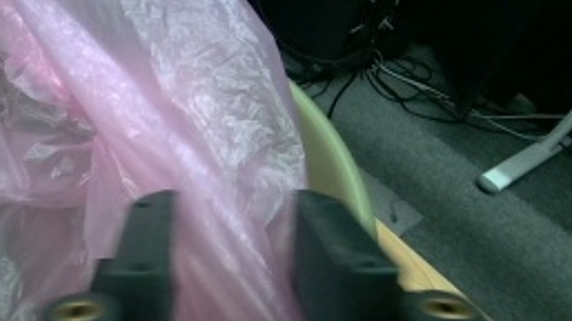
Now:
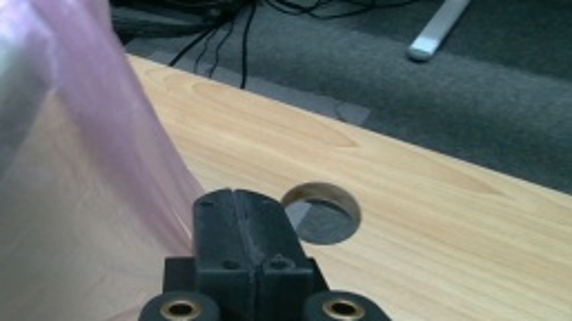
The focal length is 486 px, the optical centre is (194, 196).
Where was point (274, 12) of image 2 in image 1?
[370, 89]
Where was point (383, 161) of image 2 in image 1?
hidden
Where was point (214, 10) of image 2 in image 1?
[317, 65]
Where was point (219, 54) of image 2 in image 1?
hidden
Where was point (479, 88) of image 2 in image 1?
[531, 239]
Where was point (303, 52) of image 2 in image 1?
[383, 138]
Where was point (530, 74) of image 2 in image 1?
out of view
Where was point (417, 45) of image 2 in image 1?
[489, 176]
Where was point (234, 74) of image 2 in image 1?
hidden
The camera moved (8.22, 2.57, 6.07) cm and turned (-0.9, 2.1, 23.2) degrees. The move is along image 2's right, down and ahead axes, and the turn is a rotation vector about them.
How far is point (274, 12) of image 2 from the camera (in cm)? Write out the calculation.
Match in image 1: (370, 89)
Lens distortion: small
Without the rotation = (370, 89) rotated by (0.9, -2.1, -23.2) degrees = (294, 25)
Shift in x = 294 - 274 = 20 px
Pixels from centre = 294 - 194 = 100 px
Depth = (focal length * move right - pixels from centre * move ahead) / shift = (486 * 8.22 - 100 * 6.07) / 20 = (3994.92 - 607) / 20 = 3387.92 / 20 = 169.4 cm
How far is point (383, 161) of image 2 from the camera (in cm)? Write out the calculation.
Match in image 1: hidden, so can't triangulate
Depth ~ 32.1 cm
